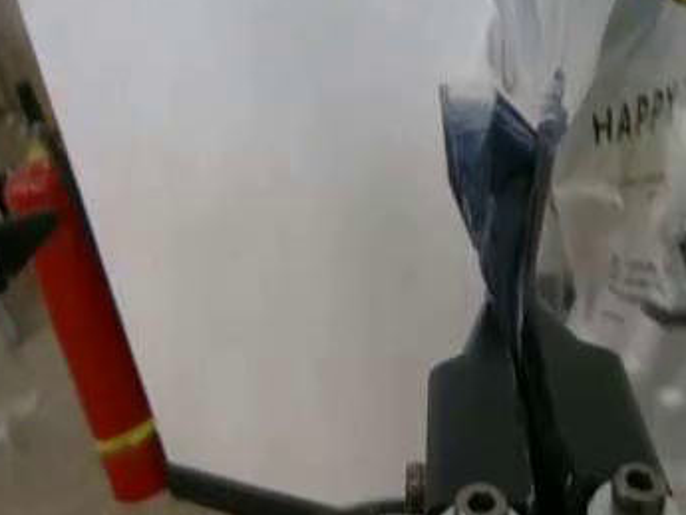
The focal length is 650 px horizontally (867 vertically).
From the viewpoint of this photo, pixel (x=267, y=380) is 0.823 m away.
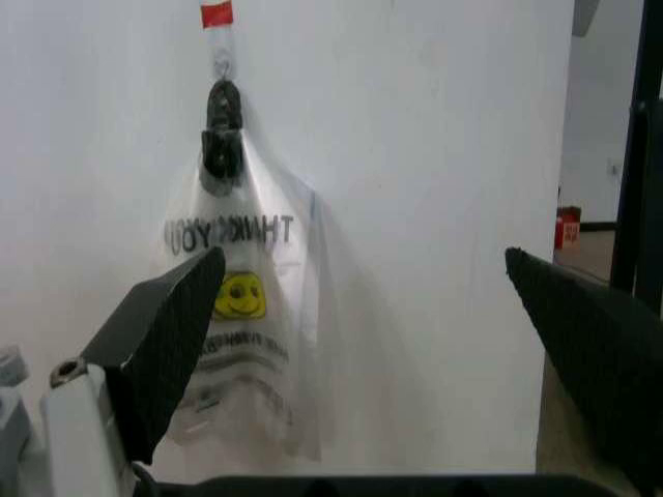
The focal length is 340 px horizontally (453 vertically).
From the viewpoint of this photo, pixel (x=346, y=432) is 0.592 m away.
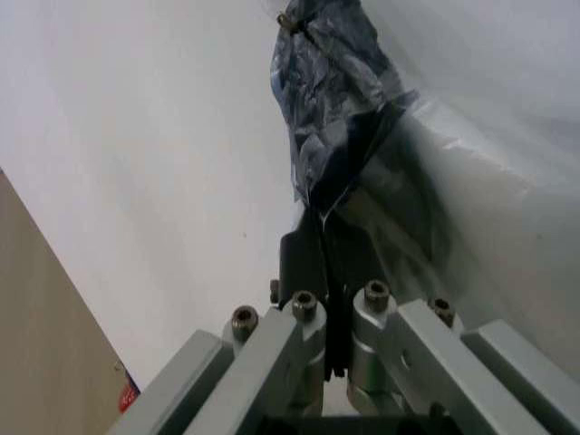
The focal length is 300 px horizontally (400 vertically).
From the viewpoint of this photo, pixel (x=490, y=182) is 0.107 m away.
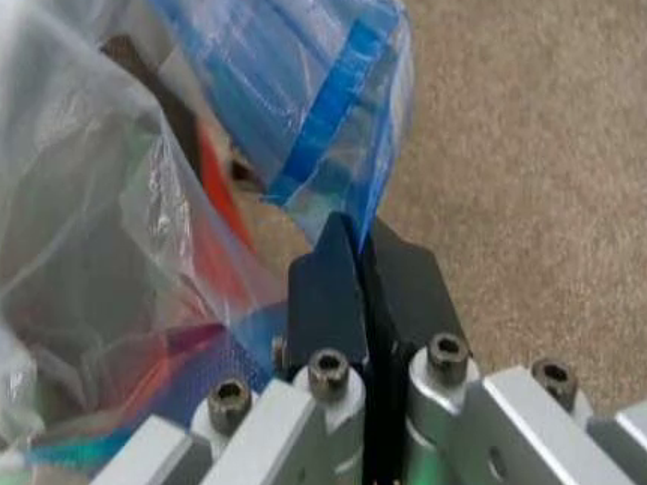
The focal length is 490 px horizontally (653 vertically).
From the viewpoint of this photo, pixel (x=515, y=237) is 0.346 m away.
